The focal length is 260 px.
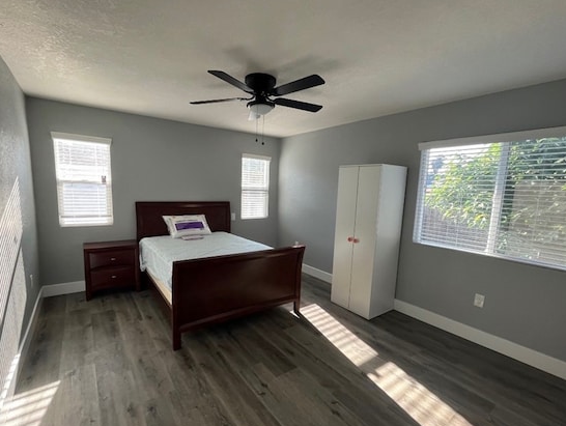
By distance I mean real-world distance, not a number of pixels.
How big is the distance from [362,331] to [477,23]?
8.59 ft

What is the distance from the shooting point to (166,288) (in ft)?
8.85

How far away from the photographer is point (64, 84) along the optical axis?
2.65m

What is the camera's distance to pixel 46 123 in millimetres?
3174

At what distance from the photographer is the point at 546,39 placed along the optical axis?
5.60 ft

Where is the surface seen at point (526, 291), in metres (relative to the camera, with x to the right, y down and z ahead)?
(2.18, 0.71, 2.35)

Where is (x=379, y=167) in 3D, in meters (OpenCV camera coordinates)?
(1.07, -0.50, 2.95)

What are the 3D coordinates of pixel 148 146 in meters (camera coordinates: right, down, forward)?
(-1.97, -0.96, 3.87)

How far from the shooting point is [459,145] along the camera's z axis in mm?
2753

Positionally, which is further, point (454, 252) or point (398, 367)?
point (454, 252)

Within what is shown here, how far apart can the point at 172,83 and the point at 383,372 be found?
308 cm

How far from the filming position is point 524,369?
220 cm

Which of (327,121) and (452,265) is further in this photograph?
(327,121)

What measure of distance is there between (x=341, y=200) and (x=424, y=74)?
1.58m

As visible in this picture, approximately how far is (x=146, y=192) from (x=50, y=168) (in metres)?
1.10

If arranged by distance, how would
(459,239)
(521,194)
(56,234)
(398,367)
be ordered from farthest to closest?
(56,234) → (459,239) → (521,194) → (398,367)

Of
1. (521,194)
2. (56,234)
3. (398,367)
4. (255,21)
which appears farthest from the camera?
(56,234)

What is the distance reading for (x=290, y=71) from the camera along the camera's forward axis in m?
2.27

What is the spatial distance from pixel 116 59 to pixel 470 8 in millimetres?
2412

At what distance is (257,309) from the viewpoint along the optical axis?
9.13ft

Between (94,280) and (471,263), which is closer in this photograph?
(471,263)

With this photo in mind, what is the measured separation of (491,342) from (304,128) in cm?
361

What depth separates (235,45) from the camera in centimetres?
189
